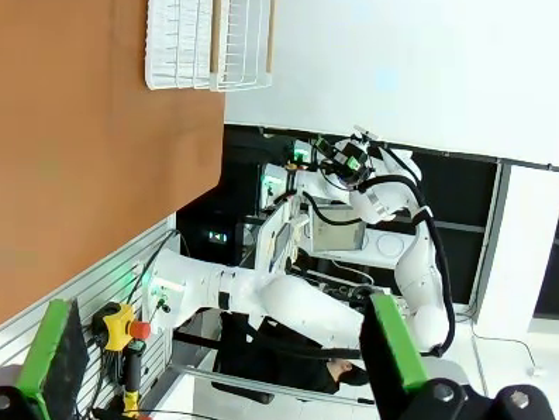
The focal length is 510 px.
point [532, 283] z-depth (metres) = 4.3
point [345, 83] z-depth (metres) = 1.9
point [472, 57] z-depth (metres) = 1.8
point [432, 188] z-depth (metres) = 4.4
point [539, 114] z-depth (metres) = 1.9
point [386, 21] z-depth (metres) = 1.9
